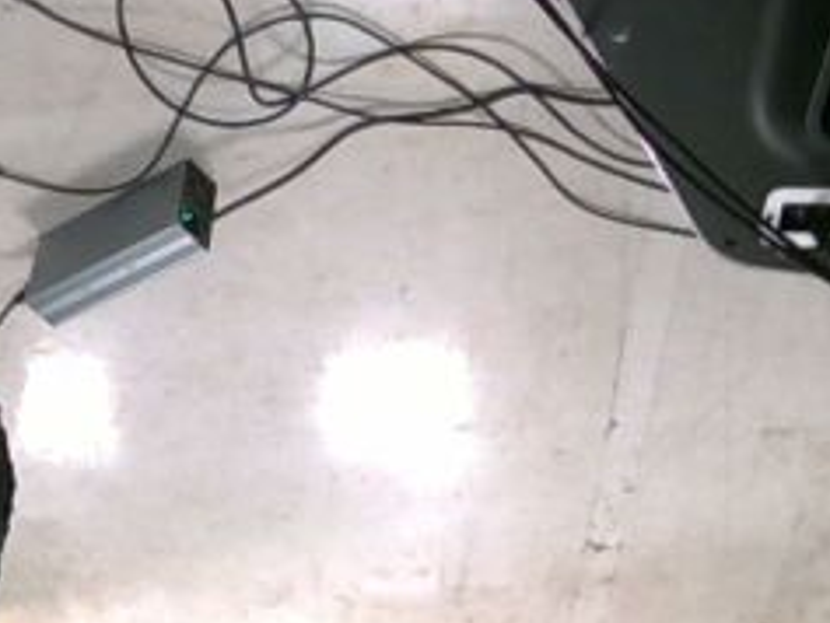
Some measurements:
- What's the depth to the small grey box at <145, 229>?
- about 136 centimeters
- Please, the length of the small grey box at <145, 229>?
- about 22 centimeters
